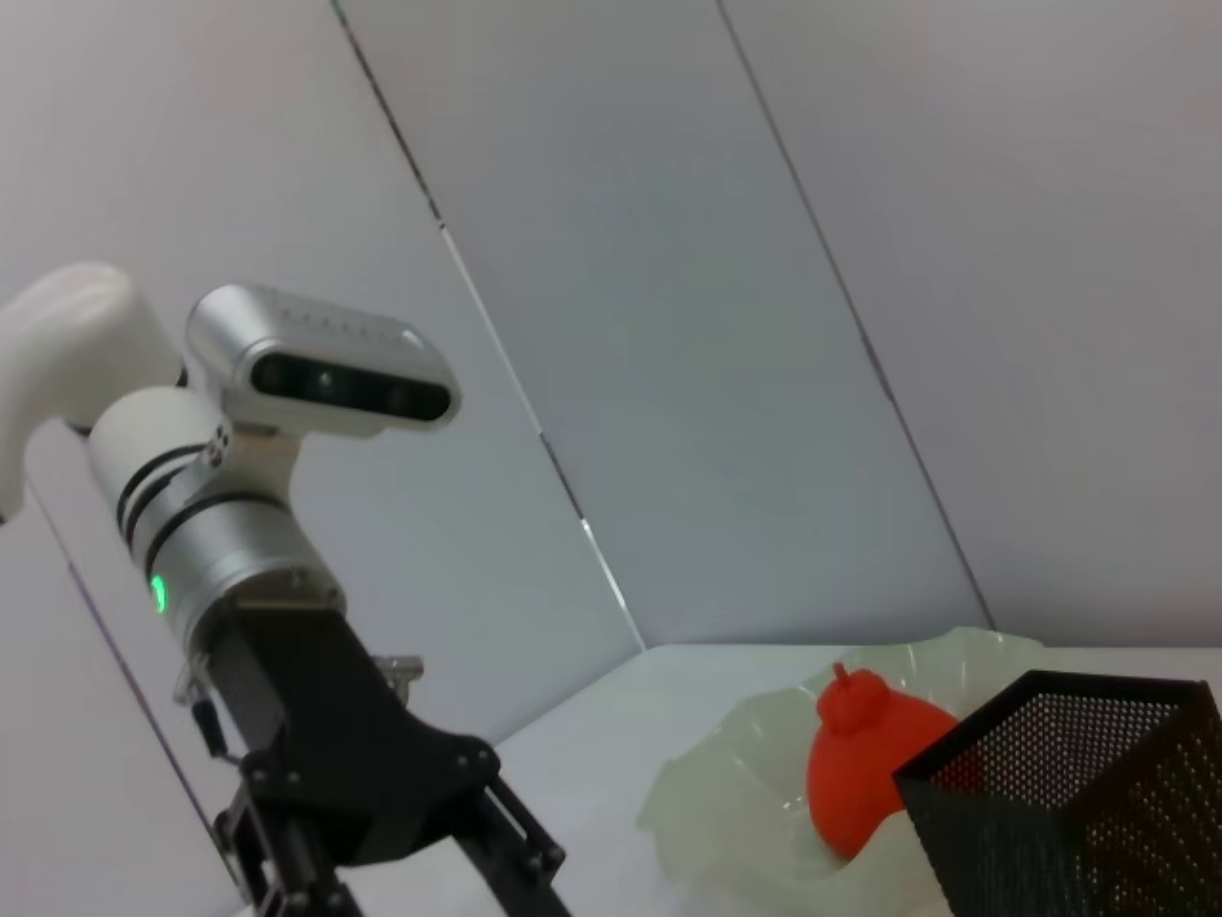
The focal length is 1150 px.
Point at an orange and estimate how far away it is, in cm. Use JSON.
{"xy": [867, 765], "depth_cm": 53.5}
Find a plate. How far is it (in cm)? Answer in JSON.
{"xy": [726, 805], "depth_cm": 60.5}
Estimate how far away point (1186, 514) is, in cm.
62.0
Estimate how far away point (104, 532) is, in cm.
87.9
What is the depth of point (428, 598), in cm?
99.8
